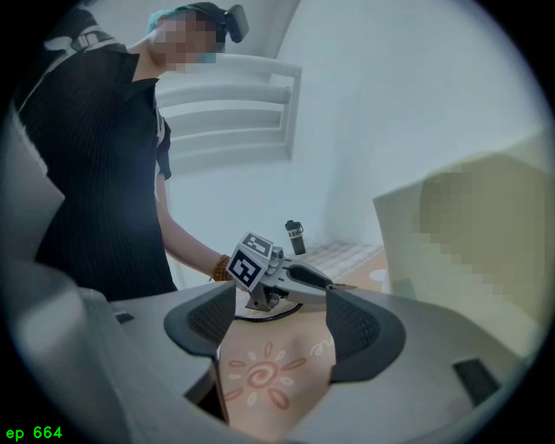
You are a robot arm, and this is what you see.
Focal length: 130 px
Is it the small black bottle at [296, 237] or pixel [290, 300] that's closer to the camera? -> Pixel [290, 300]
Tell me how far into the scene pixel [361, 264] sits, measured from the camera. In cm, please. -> 36.6 centimeters
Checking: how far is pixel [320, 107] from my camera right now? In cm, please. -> 57.3 centimeters
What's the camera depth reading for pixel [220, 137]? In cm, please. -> 91.1 centimeters
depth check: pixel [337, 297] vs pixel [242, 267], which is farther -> Pixel [242, 267]
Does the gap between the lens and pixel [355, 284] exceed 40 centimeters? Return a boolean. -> False
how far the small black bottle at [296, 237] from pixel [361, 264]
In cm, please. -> 43.7 centimeters
